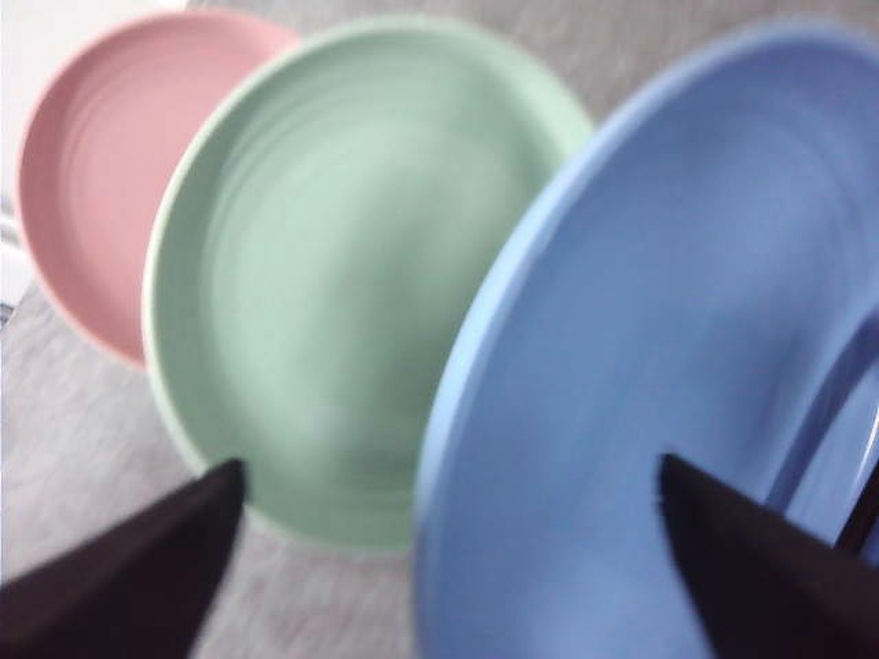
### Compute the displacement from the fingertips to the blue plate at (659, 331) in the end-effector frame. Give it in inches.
2.0 inches to the right, 0.6 inches up and 1.6 inches forward

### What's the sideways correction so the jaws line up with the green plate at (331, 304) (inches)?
1.8 inches to the left

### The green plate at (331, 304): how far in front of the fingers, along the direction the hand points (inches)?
around 4.6 inches

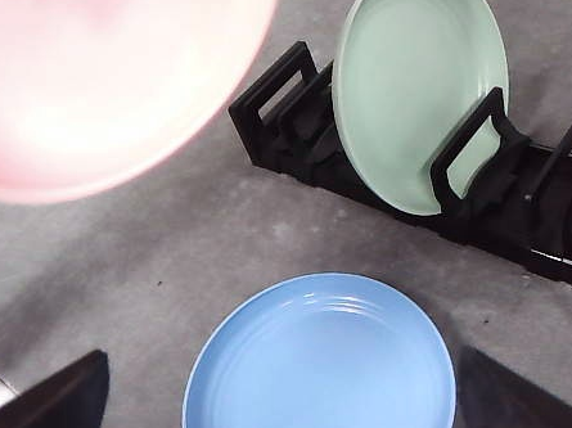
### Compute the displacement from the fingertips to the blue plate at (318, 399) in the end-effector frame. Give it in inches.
1.0 inches to the right, 7.9 inches down and 9.8 inches forward

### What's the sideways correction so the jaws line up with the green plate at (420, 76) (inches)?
4.5 inches to the right

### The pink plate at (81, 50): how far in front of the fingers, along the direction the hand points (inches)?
around 9.1 inches

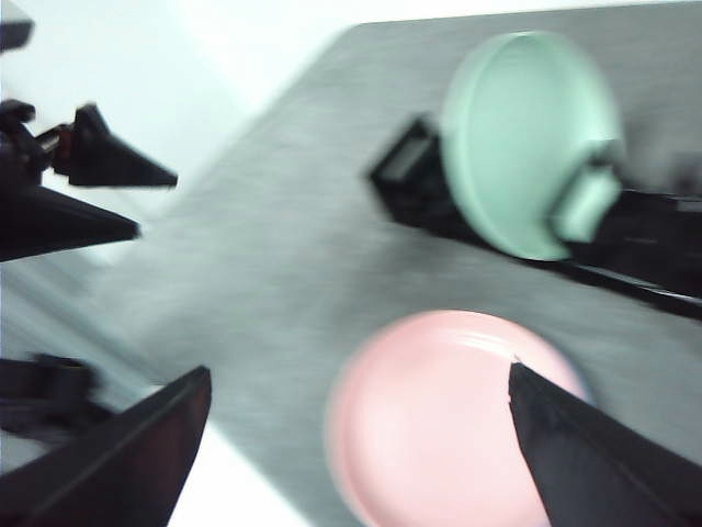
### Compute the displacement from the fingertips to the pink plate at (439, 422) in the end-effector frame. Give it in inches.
2.7 inches to the right, 8.2 inches down and 9.5 inches forward

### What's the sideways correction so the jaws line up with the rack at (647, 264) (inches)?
9.4 inches to the right

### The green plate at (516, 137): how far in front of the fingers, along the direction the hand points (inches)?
around 14.1 inches

